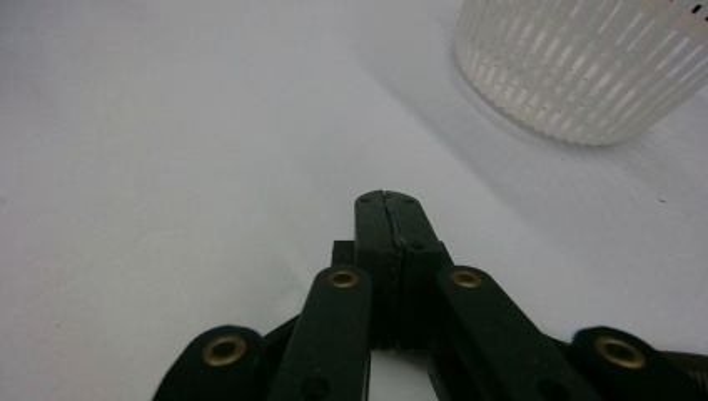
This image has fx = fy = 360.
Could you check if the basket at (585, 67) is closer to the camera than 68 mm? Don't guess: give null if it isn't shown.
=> no
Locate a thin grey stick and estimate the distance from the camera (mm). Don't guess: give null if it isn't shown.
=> null
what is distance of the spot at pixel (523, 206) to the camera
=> 176 mm
